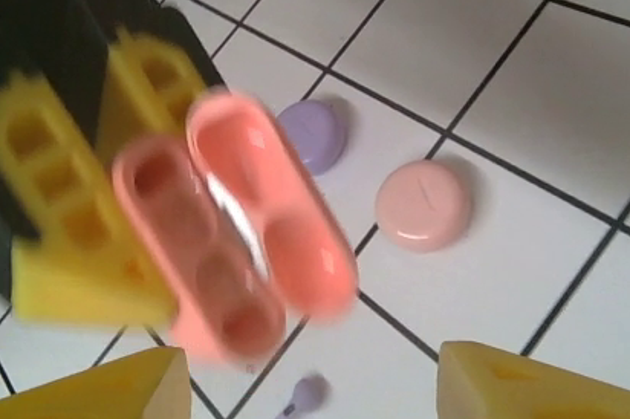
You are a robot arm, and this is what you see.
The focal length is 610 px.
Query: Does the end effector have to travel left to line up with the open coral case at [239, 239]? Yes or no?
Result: Yes
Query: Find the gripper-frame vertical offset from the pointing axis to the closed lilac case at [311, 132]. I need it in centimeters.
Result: Down: 8 centimetres
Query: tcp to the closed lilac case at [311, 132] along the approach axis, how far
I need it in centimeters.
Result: Around 26 centimetres
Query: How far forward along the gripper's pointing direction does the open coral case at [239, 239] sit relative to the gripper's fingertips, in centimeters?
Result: Around 5 centimetres
